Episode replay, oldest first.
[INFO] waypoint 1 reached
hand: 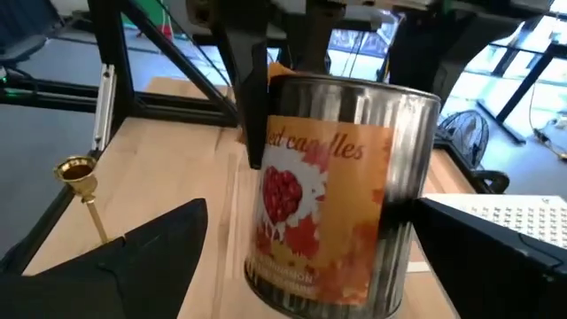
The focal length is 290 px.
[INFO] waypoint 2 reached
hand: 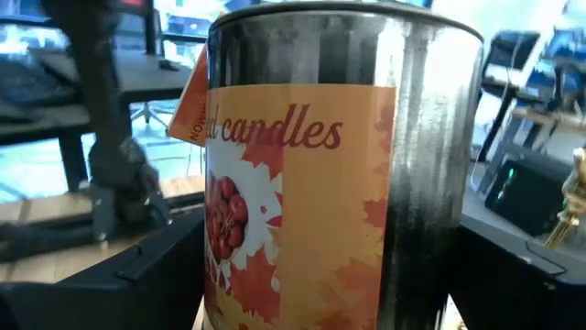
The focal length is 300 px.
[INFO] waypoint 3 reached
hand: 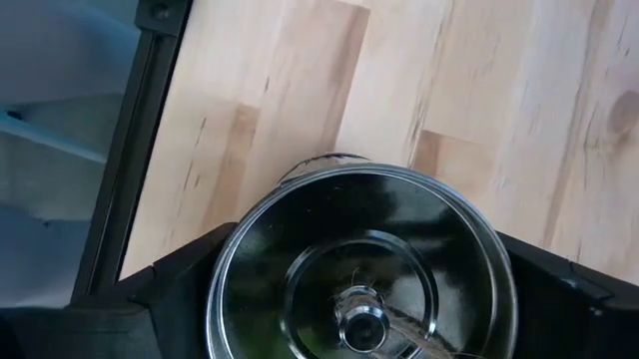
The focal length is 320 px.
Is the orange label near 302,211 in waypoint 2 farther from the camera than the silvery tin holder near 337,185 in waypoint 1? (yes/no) No.
